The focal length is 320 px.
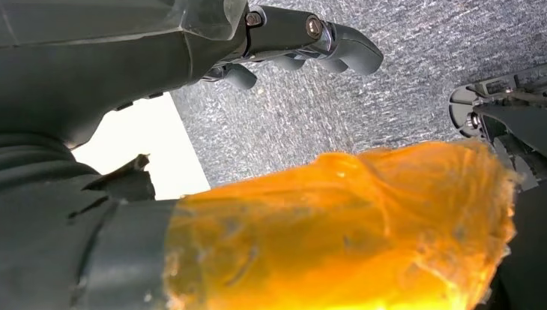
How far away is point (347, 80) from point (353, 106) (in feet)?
0.07

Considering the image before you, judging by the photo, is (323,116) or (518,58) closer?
(518,58)

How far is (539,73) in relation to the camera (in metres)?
0.17

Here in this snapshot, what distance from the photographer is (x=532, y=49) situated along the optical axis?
0.549 feet

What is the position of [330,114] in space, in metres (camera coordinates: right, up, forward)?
(0.047, 0.033, 0.259)

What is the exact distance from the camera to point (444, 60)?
20.0cm

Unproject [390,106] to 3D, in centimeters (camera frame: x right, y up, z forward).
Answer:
(8.7, 3.6, 23.4)

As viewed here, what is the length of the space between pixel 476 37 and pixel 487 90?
0.03 meters

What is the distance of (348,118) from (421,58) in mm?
70

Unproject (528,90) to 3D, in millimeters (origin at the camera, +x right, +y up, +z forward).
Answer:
(144, 36, 172)

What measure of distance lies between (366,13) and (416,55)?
0.05 meters

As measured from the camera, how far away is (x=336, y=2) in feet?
0.76

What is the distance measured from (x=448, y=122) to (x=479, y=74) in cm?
3.6

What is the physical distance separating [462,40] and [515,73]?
3.6 centimetres

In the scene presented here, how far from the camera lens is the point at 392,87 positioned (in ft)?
0.75

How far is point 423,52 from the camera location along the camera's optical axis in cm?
20.6

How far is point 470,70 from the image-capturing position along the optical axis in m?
0.19

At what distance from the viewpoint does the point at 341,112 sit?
255mm

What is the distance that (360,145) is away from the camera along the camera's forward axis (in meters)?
0.26
